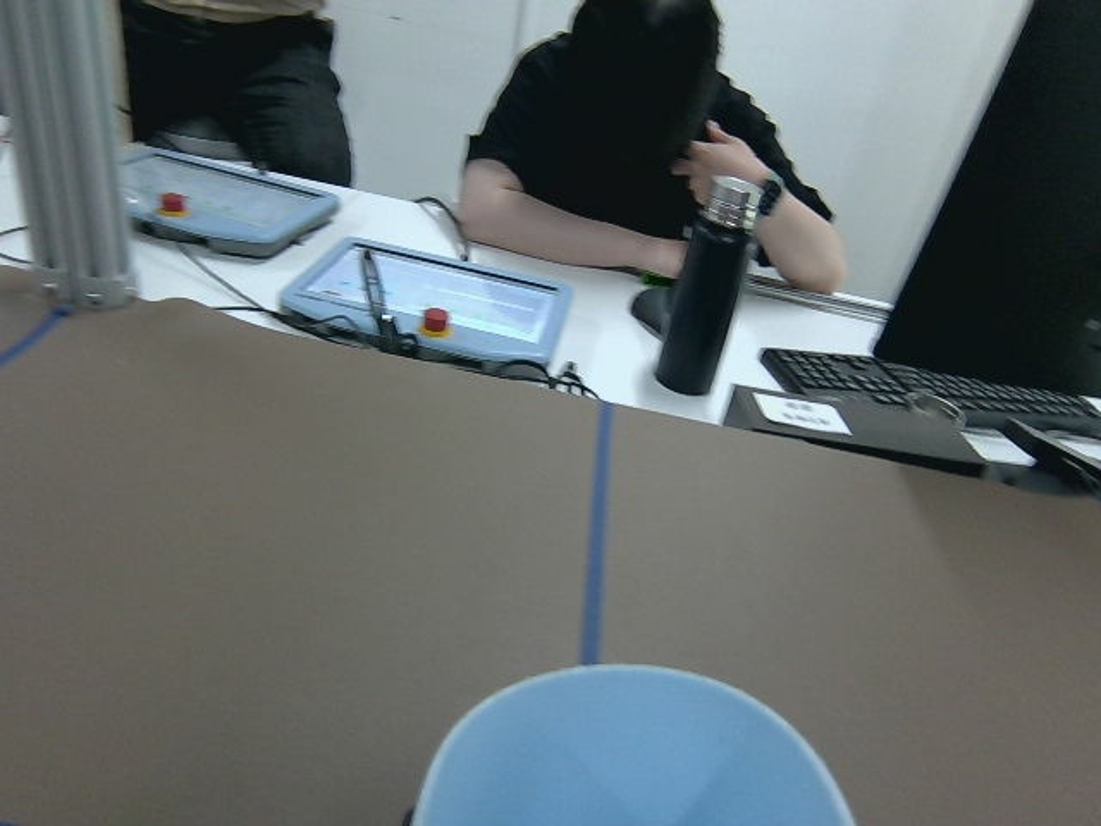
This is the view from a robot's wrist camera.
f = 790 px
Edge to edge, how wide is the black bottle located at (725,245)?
0.064 m.
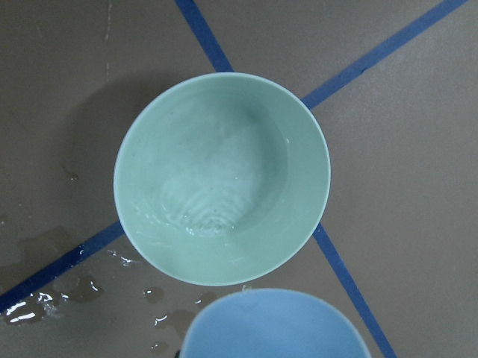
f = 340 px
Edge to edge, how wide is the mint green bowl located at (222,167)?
0.119 m.
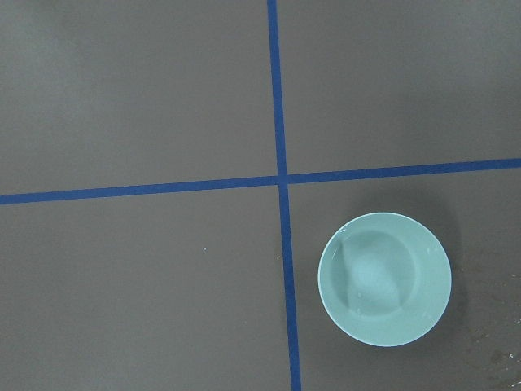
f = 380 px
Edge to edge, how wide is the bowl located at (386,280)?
0.124 m.
